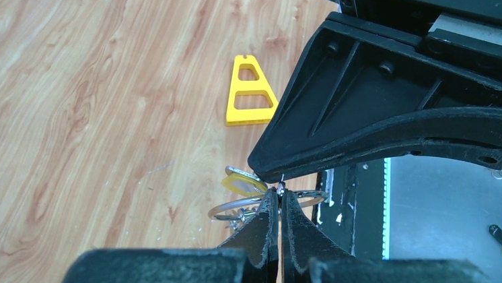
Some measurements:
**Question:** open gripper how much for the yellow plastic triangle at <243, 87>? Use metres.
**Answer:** 0.069

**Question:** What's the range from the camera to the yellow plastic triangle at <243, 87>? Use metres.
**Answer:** 0.484

